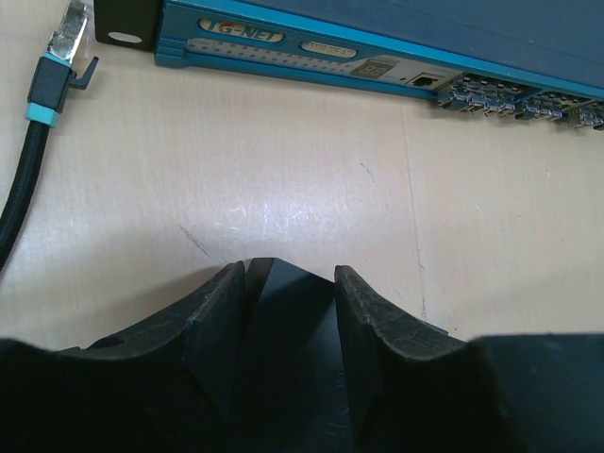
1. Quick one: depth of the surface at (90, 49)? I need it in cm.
Approx. 13.6cm
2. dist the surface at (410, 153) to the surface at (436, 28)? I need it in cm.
Approx. 6.4cm
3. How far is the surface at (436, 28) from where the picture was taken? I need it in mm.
Approx. 162mm
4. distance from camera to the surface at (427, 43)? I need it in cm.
Approx. 15.9cm
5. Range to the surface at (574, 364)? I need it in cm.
Approx. 3.2cm
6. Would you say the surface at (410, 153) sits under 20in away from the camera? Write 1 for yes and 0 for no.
1
